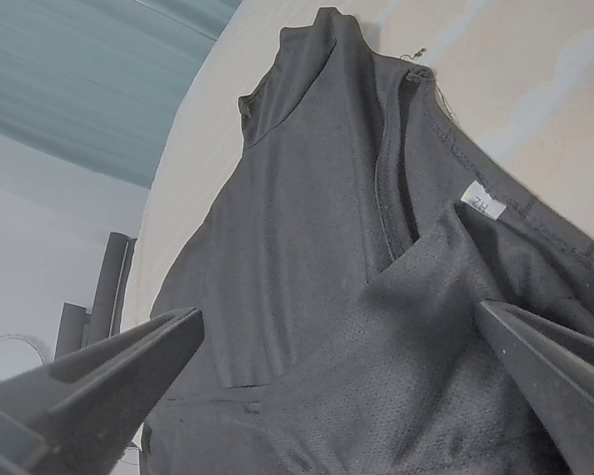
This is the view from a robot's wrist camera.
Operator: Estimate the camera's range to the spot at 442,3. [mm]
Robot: 135 mm
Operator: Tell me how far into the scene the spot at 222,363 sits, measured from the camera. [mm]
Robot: 264 mm
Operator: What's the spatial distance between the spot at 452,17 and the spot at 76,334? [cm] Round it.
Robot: 256 cm
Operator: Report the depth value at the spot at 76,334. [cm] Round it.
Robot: 190 cm
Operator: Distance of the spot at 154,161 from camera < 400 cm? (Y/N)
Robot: Y
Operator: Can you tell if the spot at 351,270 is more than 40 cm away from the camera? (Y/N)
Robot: N
